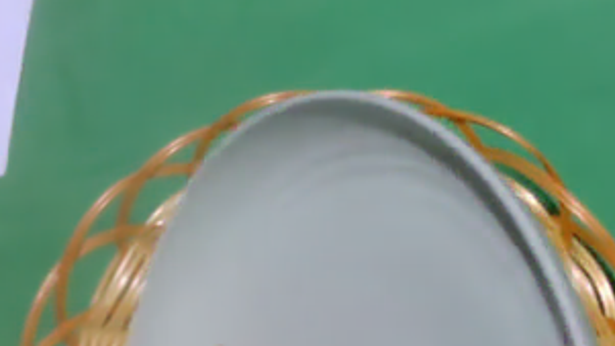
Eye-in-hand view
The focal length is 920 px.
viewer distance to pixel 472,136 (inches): 13
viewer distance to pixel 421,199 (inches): 8
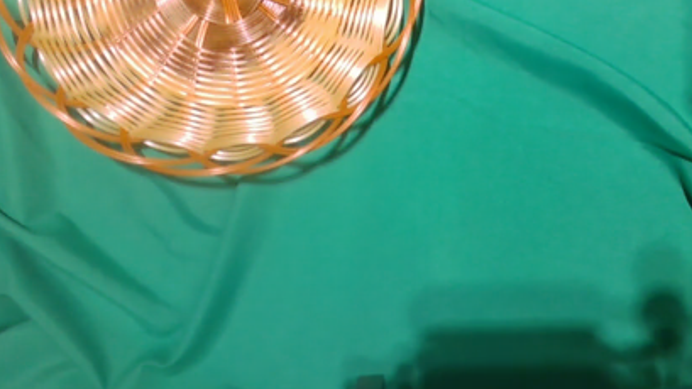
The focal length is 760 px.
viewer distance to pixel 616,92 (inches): 16
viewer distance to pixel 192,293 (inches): 17
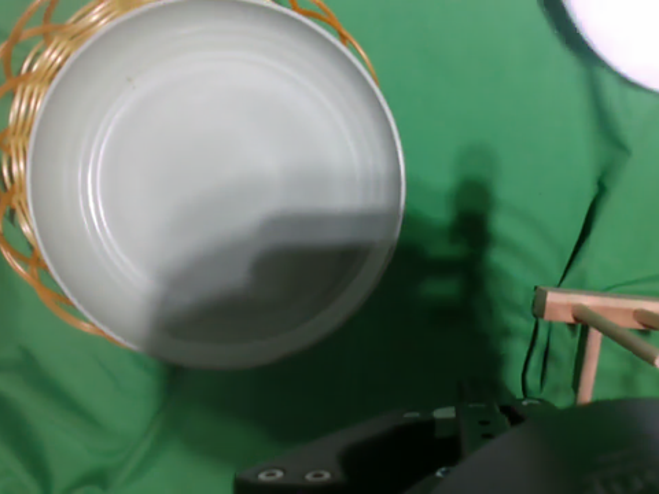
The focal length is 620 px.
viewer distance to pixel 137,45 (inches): 14
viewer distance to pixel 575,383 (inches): 16
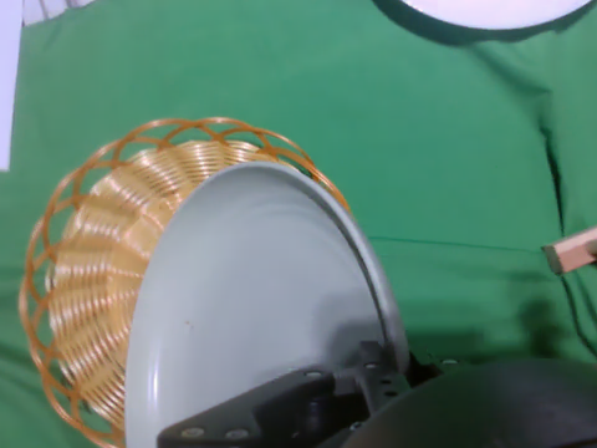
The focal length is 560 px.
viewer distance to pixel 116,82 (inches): 16
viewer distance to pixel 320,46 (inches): 16
